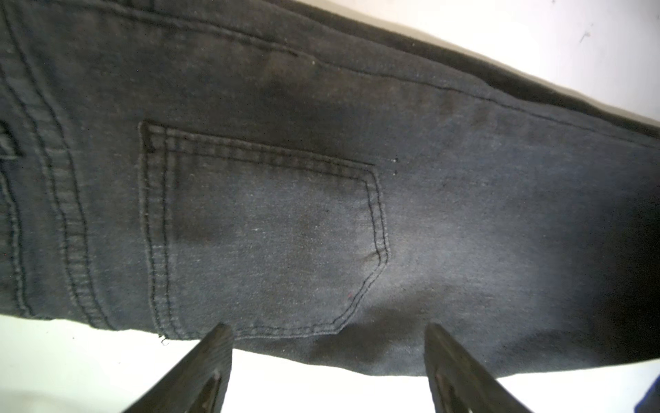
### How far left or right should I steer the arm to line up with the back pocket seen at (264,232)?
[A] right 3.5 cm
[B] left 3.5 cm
[B] left 3.5 cm

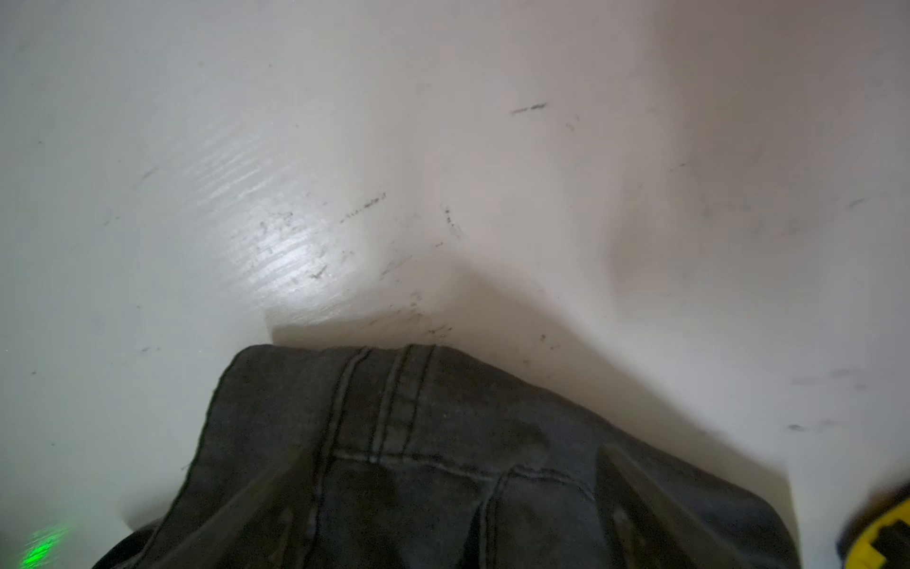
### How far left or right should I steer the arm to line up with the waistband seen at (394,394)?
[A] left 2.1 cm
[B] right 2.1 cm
[A] left 2.1 cm

